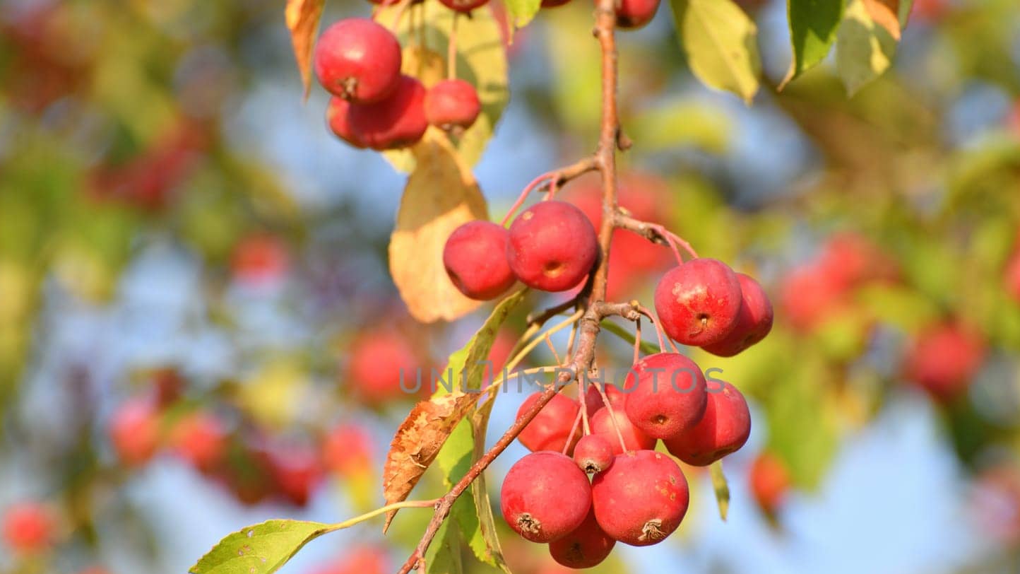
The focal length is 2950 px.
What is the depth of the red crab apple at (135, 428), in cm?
244.2
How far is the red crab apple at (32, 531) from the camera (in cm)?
259.7
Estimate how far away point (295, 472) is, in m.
2.34
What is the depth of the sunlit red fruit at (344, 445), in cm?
247.8
